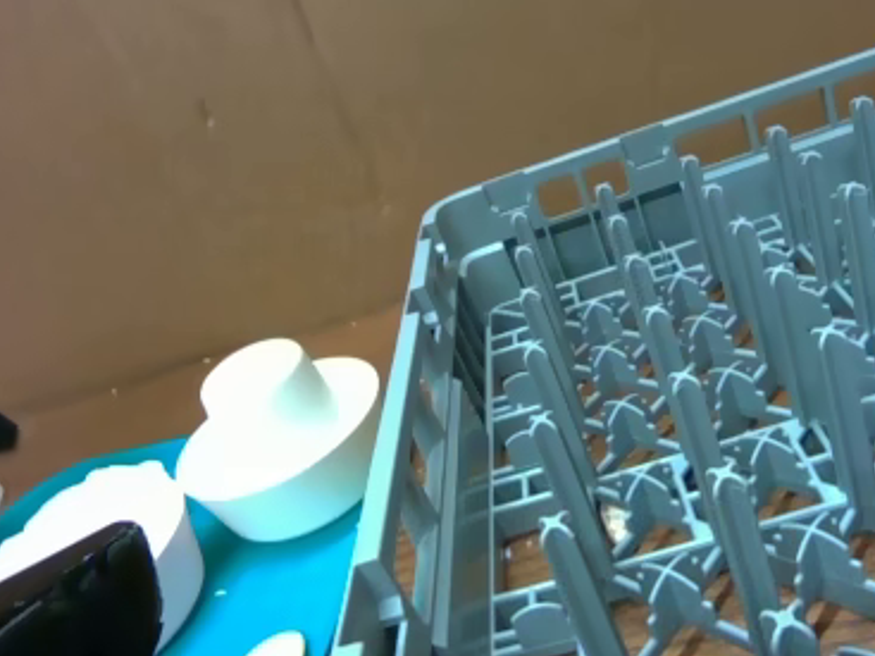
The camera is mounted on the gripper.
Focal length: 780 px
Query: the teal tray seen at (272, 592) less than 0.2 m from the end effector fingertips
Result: no
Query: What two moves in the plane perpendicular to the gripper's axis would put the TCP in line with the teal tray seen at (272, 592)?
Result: left 0.125 m, then down 0.227 m
